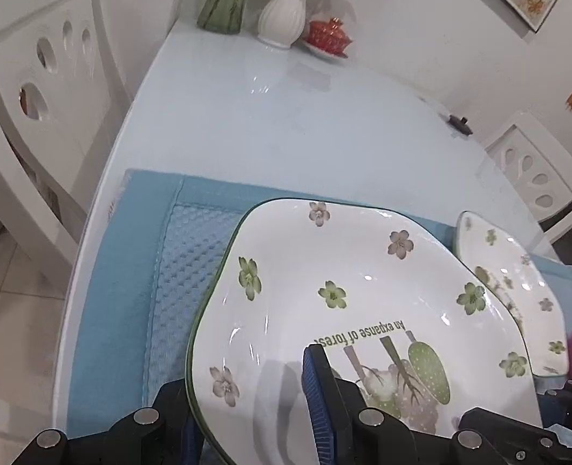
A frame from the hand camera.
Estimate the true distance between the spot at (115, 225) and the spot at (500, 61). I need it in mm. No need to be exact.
Roughly 1116 millimetres.
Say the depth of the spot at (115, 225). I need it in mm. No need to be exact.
Roughly 180 millimetres.
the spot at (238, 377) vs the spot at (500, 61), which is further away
The spot at (500, 61).
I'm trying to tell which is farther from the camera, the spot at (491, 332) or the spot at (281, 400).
The spot at (491, 332).
